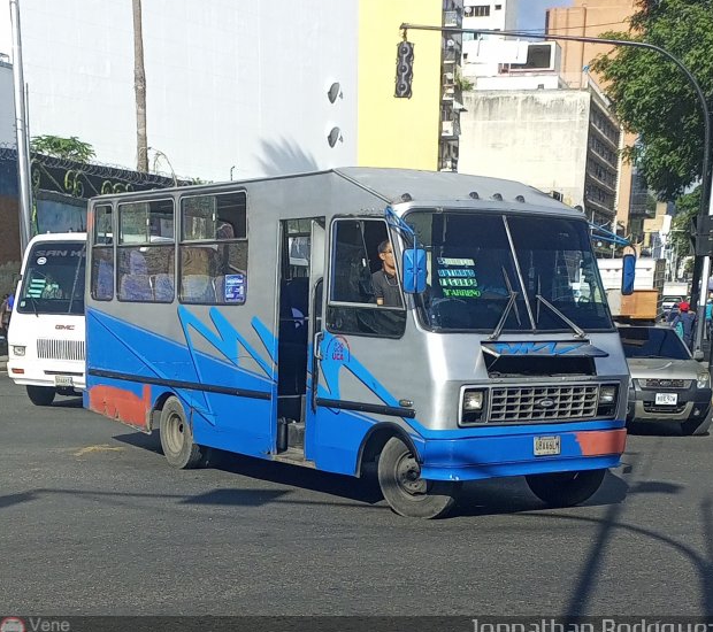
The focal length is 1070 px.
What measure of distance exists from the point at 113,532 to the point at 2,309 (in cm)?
1793

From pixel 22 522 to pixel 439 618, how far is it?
399 cm

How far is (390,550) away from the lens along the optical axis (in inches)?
299

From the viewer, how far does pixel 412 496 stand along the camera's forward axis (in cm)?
866

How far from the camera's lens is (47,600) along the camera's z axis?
6364mm

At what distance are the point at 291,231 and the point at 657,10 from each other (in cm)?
2361

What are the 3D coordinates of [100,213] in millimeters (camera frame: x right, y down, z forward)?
(-3070, -1235, 12845)

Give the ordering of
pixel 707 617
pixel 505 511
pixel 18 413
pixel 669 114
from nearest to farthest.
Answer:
pixel 707 617 → pixel 505 511 → pixel 18 413 → pixel 669 114

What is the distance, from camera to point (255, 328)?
392 inches

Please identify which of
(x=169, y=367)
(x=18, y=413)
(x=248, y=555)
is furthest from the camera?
(x=18, y=413)

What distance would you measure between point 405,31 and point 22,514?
1371 cm

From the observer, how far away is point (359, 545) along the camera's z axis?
7778 millimetres

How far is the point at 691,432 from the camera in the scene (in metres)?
15.3

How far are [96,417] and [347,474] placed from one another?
755 cm

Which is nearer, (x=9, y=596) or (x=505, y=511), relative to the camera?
(x=9, y=596)

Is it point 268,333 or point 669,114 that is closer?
point 268,333

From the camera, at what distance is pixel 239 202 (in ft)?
33.8

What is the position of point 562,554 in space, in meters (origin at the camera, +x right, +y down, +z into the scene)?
(1.46, 1.68, 7.54)

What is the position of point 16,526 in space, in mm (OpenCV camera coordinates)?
(-2653, 1647, 8354)

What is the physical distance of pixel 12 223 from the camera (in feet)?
93.9

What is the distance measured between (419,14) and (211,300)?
51526 millimetres

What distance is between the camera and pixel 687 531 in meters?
8.37

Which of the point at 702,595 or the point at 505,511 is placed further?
the point at 505,511
